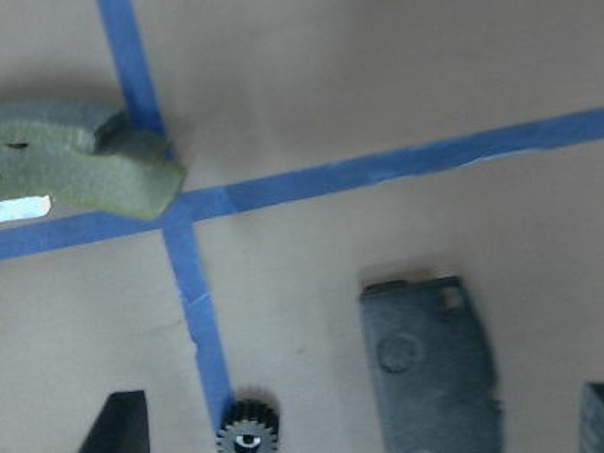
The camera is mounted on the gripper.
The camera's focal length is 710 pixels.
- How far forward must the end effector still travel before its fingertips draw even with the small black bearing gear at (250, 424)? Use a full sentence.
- Projected onto the approach axis, the distance from the fingertips to the small black bearing gear at (250, 424) comes to 72 mm.
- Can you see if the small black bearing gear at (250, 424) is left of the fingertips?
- Yes
